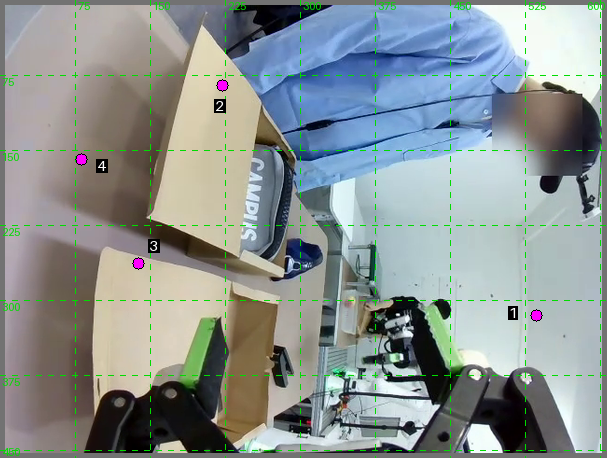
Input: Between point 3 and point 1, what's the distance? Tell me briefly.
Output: Looks like 158.6 inches.
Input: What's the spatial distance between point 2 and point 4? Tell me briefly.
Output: ~7.5 inches
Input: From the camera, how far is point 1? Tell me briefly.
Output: It's roughly 121.4 inches from the lens.
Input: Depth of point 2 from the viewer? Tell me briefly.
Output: 15.1 inches.
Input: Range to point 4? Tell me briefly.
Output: Looks like 11.3 inches.
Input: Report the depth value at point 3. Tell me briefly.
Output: Approximately 10.9 inches.
